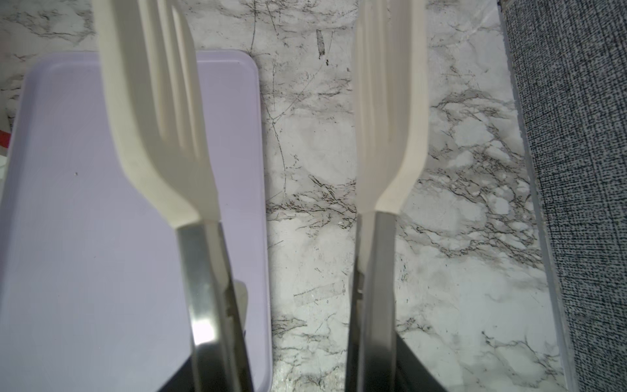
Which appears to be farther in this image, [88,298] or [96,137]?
[96,137]

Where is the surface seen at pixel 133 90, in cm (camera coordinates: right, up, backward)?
(-4.2, 2.2, -5.4)

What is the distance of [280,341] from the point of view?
22.9 cm

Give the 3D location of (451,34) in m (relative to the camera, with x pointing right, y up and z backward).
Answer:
(0.225, 0.219, -0.334)

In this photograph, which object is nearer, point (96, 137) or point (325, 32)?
point (96, 137)

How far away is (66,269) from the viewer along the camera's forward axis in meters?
0.23

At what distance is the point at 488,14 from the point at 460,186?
10.97 inches

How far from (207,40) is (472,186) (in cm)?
39.5

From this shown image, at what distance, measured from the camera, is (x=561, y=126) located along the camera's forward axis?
31.9cm

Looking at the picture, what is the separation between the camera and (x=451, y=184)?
283 millimetres

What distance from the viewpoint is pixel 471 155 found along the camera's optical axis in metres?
0.29

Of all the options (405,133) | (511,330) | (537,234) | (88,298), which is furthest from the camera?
(537,234)

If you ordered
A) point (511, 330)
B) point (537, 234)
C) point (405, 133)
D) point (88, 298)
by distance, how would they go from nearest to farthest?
point (405, 133) < point (88, 298) < point (511, 330) < point (537, 234)

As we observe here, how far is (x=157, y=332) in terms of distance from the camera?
220 mm

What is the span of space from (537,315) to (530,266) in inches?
2.04

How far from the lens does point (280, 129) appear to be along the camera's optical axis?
0.28 meters

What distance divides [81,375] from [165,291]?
0.10 meters

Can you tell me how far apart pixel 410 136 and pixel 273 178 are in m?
0.21

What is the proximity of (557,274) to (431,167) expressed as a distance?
193 mm

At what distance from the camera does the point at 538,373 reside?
0.802 ft

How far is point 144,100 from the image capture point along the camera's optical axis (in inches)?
2.25

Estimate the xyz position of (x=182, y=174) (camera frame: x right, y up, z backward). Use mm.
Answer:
(-35, 4, -64)
